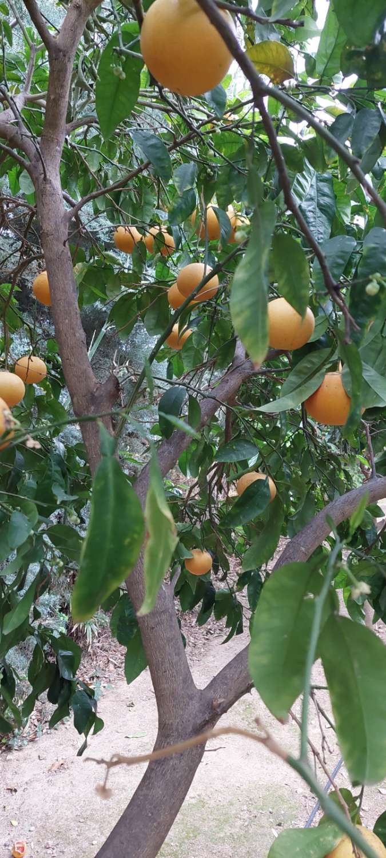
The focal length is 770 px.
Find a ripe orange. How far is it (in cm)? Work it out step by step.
Location: (288, 325)
Endpoints: (271, 301), (302, 345)
Size in pixels = sqrt((302 - 271)^2 + (345 - 301)^2) = 54 px
Physical size ≈ 6.8 cm
Distance = focal length * physical size / size in pixels = 770 * 6.8 / 54 = 97.0 cm
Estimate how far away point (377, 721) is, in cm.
60.8
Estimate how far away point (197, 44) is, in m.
0.72
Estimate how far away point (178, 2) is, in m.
0.73
